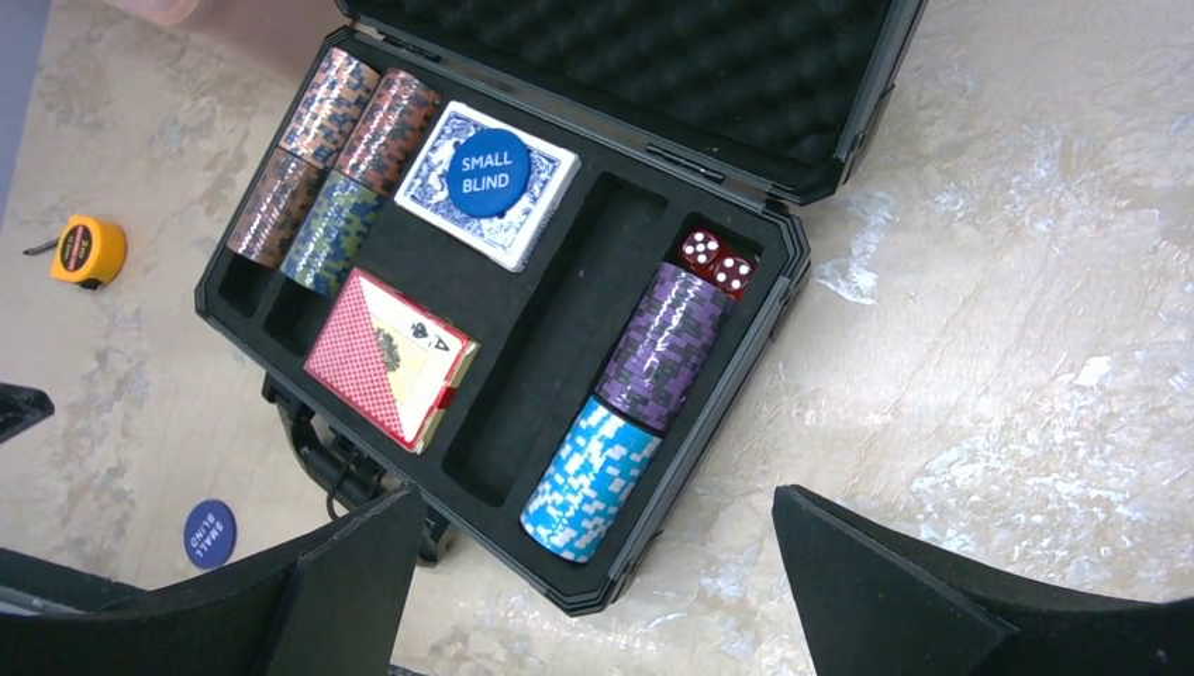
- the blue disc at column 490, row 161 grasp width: 1.9 inches
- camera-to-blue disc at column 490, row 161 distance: 12.5 inches
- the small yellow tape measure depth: 19.3 inches
